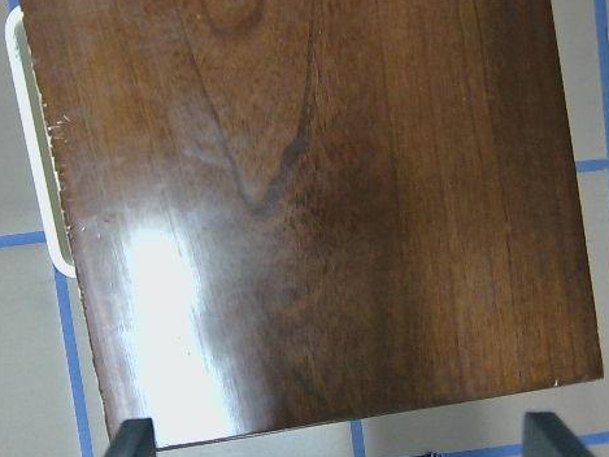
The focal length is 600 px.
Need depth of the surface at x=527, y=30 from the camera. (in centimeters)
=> 29.8cm
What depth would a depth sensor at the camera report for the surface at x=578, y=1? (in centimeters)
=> 49.8cm
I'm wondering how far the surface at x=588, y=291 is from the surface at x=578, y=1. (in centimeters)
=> 29.9cm
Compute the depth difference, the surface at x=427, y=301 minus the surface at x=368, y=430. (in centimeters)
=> -22.5cm
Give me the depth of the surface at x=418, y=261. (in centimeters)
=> 31.0cm
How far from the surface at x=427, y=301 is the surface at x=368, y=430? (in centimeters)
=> 26.5cm
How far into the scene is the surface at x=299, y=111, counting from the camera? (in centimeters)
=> 30.2cm
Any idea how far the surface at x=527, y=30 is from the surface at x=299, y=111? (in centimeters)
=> 11.9cm
